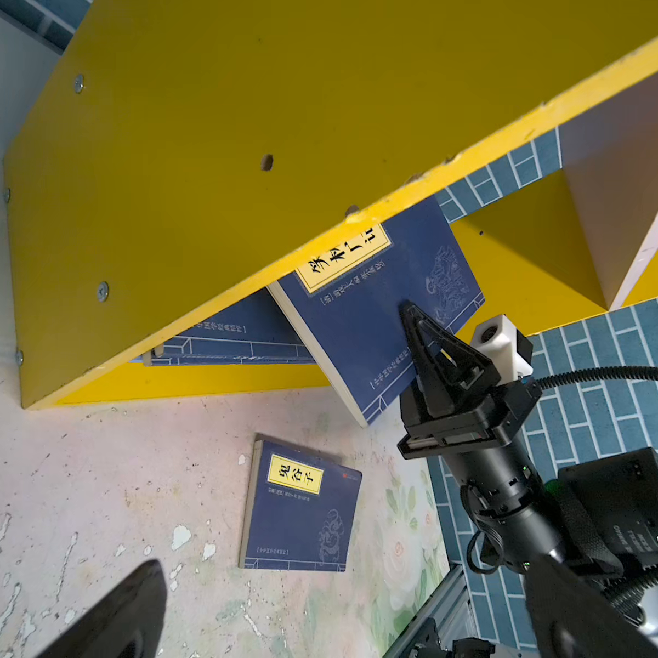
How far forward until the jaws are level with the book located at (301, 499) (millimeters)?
roughly 290 millimeters

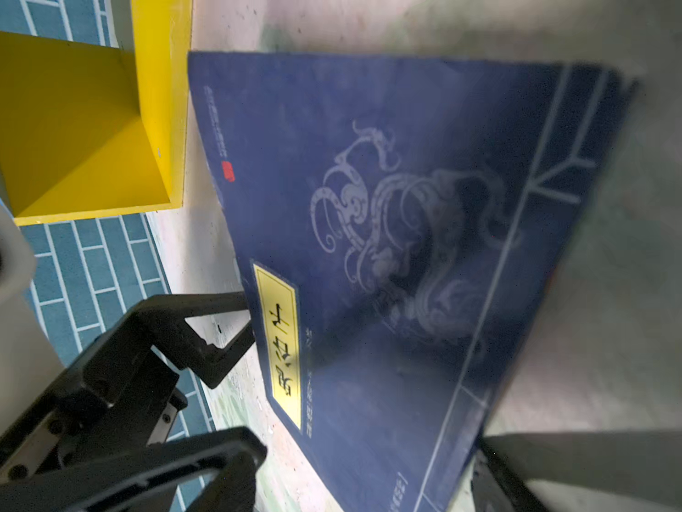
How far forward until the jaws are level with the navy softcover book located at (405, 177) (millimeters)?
roughly 17 millimeters

